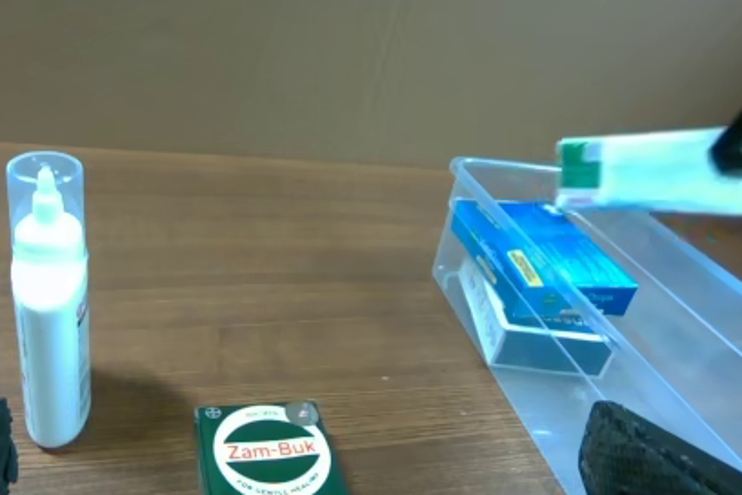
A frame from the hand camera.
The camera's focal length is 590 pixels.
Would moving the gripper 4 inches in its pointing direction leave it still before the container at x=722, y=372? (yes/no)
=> yes
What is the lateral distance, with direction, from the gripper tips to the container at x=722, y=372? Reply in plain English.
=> To line the gripper up with the container at x=722, y=372, it needs to move 25.7 centimetres right.
